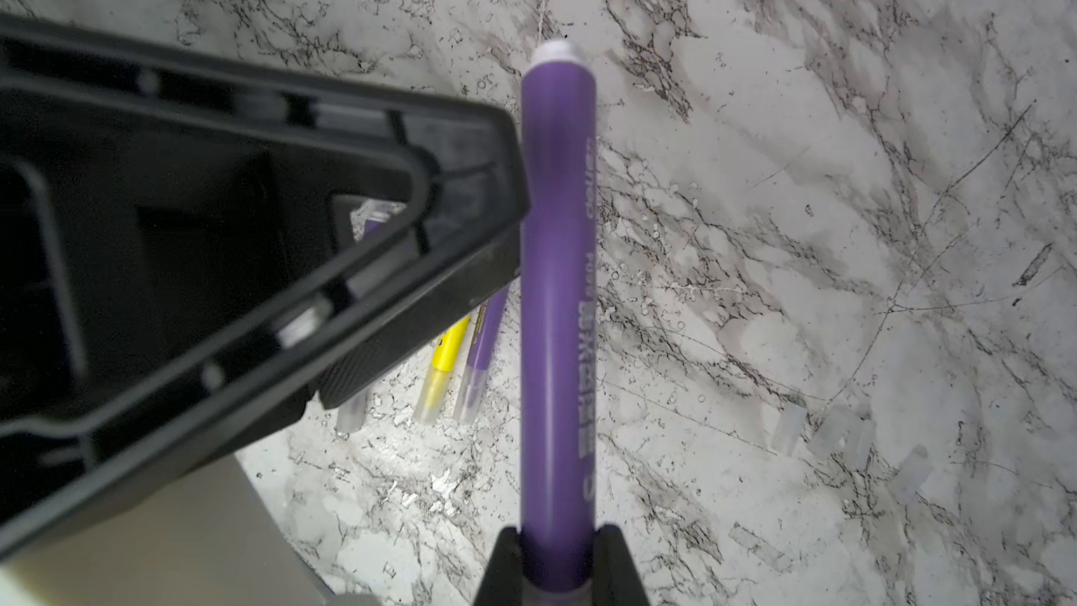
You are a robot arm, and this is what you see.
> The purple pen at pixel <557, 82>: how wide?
Best guess: 14 mm.
